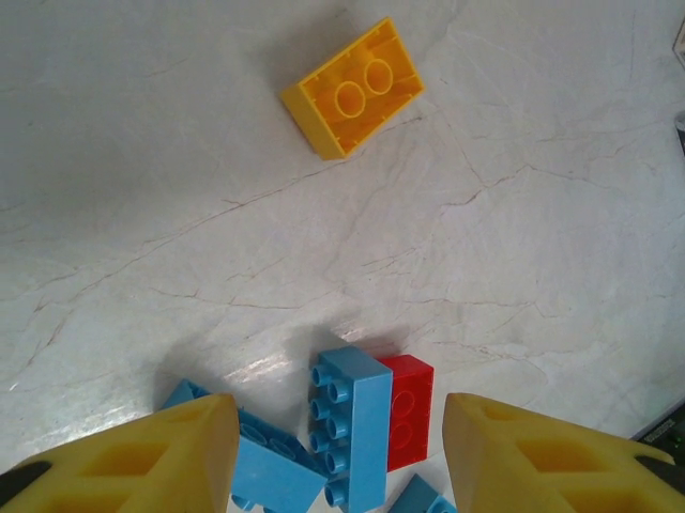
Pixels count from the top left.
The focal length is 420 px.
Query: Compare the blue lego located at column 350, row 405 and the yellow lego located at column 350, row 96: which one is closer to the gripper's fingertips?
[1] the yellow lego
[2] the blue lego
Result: 2
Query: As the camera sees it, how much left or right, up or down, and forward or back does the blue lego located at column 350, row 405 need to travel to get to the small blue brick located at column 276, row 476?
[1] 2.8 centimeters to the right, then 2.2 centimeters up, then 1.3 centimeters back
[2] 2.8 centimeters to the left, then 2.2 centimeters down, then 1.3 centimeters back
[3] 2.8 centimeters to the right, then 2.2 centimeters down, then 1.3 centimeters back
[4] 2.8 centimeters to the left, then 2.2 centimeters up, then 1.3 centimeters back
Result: 2
